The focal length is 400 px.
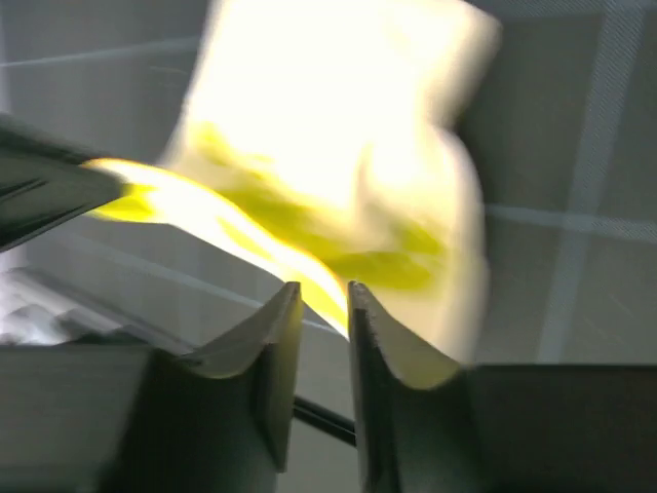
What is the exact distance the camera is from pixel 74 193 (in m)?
0.213

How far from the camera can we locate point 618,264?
0.659 ft

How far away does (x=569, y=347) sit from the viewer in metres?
0.220

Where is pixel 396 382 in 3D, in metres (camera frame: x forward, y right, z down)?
(0.064, 0.011, 0.022)

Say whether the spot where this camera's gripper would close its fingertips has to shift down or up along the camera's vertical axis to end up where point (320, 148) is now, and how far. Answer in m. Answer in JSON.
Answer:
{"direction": "up", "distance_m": 0.078}

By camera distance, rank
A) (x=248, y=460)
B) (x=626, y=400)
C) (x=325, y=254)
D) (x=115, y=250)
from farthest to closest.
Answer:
(x=115, y=250)
(x=325, y=254)
(x=248, y=460)
(x=626, y=400)

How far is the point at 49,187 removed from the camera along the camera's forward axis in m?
0.206

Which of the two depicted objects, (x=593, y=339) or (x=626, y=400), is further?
(x=593, y=339)

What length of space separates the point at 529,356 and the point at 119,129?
0.417 meters

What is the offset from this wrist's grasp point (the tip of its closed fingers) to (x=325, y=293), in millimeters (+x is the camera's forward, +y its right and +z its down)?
(65, 1, 7)

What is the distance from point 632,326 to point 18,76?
0.673 meters

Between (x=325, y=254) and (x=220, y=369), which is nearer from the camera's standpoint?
(x=220, y=369)

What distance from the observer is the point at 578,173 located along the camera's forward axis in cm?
20.3

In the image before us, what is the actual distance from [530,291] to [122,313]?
43.6cm

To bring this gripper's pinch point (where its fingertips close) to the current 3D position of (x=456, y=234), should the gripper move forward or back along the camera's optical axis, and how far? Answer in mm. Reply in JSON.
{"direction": "forward", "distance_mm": 77}

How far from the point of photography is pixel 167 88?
0.358 m

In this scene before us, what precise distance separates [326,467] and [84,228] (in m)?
0.390

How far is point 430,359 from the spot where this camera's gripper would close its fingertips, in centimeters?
7.1

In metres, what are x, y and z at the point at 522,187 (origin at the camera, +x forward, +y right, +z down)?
(0.218, 0.105, -0.032)

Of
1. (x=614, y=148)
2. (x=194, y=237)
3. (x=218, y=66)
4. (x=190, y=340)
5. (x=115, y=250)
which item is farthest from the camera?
(x=115, y=250)

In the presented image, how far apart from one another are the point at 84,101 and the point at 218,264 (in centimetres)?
25.0

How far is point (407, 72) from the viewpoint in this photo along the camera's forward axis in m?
0.232

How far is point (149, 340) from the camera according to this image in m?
0.449

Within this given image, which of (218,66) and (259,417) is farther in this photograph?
(218,66)

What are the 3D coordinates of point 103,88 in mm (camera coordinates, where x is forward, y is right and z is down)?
(410, -234, -162)

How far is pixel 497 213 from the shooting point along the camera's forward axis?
227 mm

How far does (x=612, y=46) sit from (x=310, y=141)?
0.160 m
